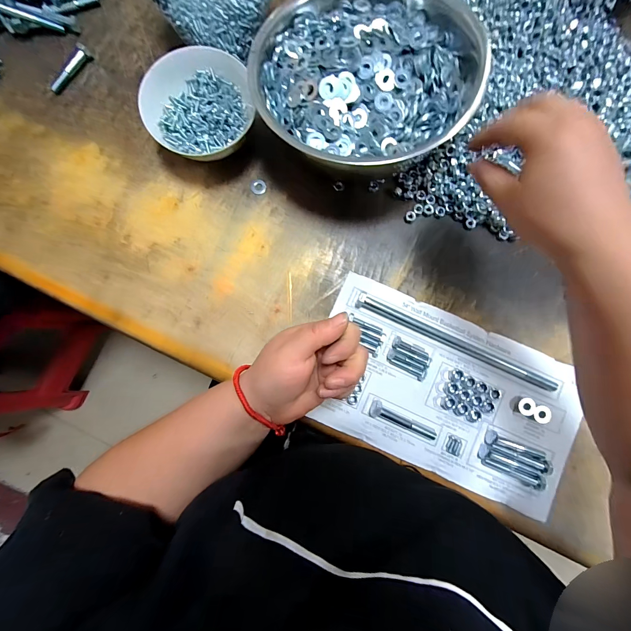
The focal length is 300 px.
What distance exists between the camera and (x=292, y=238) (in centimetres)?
38.8

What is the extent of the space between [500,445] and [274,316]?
0.320 meters

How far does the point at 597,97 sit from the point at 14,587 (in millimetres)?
756

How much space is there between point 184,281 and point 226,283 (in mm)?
54

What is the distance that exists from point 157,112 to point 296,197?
0.190m

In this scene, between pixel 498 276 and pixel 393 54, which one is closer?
pixel 393 54

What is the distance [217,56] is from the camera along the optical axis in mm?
359

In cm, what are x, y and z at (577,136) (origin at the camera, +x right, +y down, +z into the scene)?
(16.6, -11.3, 18.9)

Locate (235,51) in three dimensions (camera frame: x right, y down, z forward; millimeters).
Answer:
(-100, -331, 374)

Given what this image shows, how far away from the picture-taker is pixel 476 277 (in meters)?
0.387

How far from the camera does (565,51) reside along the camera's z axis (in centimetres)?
41.0

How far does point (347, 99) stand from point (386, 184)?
0.110 m

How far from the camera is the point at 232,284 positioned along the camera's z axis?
1.257 feet

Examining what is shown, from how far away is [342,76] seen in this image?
0.315 metres

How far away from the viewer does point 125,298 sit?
37.6cm

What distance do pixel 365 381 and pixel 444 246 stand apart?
203 millimetres

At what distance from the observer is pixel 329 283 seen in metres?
0.386

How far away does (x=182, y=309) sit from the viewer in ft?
1.239

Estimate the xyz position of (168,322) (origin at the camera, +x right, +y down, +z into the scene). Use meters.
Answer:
(-0.182, 0.008, 0.370)

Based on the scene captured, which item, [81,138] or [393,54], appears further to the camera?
[81,138]
